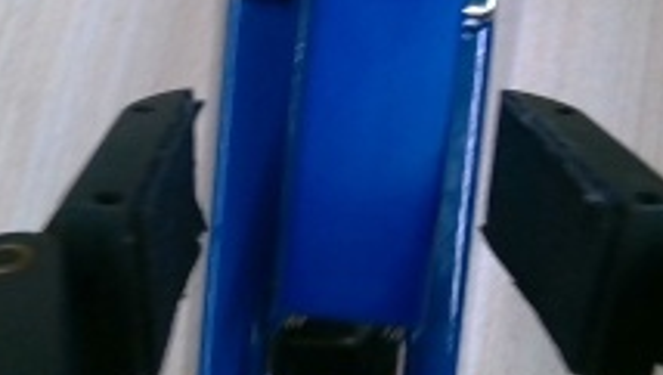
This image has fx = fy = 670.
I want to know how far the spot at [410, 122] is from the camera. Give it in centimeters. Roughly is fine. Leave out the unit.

10

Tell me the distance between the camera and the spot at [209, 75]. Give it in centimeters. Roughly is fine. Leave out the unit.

15

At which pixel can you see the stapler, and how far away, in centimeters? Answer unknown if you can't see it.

[357, 159], 10 cm

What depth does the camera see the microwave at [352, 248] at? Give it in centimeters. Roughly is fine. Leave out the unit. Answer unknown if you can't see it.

unknown

